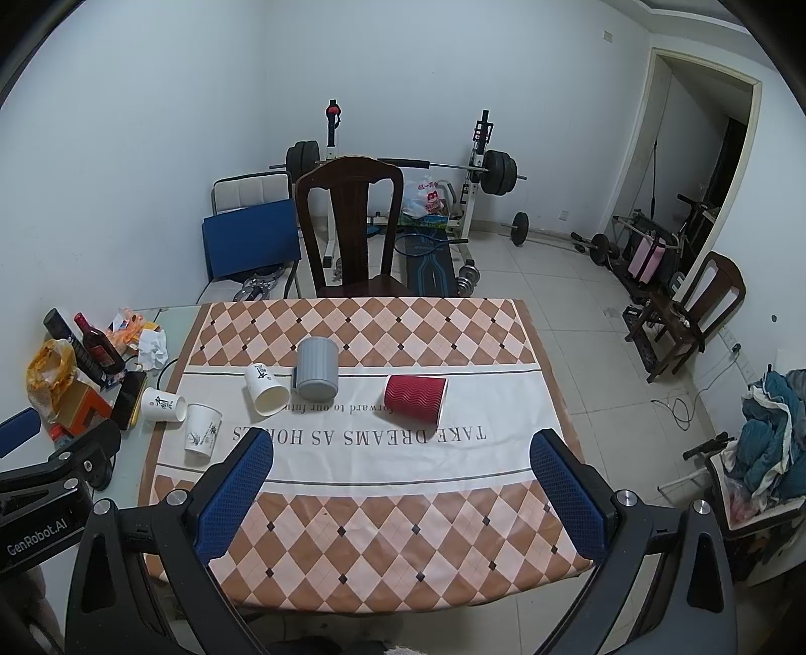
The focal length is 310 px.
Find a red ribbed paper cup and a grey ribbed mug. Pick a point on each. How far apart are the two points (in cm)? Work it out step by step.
Red ribbed paper cup: at (416, 397), depth: about 44.9 cm
Grey ribbed mug: at (316, 367), depth: about 46.7 cm
Difference in the image plane: about 15.8 cm
Depth difference = 46.7 - 44.9 = 1.8 cm
Straight-line distance = sqrt(difference in the image plane^2 + depth difference^2) = sqrt(15.8^2 + 1.8^2) = 15.9 cm
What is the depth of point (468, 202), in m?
1.855
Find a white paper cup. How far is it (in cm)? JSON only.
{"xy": [265, 389], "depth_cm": 43.9}
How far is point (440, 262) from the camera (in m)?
1.661
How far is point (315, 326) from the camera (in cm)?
60.5
